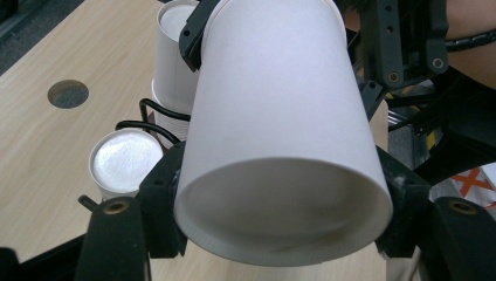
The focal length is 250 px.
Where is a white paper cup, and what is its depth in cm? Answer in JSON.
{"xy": [126, 153], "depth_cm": 20.5}
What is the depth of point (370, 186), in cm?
6.5
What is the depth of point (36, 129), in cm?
33.0
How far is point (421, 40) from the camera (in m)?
0.12
